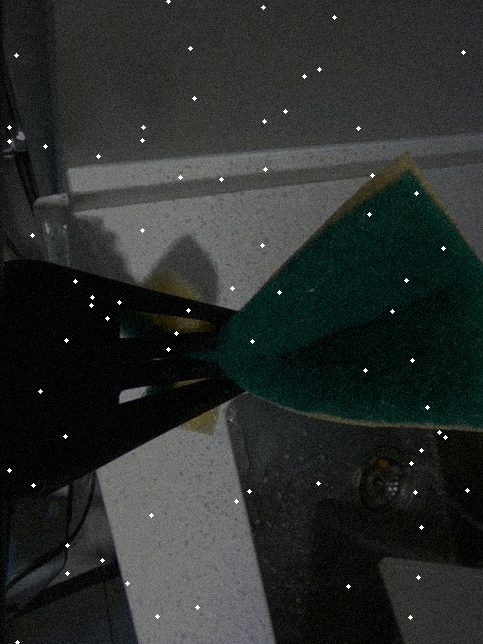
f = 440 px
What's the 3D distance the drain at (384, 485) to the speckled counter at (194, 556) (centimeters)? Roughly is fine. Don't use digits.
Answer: forty-four centimetres
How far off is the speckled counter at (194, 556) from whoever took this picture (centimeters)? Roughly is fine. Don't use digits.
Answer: thirty-three centimetres
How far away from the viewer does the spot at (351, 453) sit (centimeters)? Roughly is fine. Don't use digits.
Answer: sixty-five centimetres
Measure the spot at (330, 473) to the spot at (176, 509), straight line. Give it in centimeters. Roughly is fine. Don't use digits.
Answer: thirty-seven centimetres
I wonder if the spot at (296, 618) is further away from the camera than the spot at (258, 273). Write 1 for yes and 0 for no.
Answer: 1
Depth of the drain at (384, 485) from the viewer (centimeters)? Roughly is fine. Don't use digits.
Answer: sixty-eight centimetres
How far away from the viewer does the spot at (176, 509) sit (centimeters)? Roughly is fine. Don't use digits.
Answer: thirty-three centimetres
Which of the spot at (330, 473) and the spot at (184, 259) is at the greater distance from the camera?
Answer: the spot at (330, 473)
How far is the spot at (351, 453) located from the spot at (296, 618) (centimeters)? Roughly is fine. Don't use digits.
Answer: twenty-four centimetres
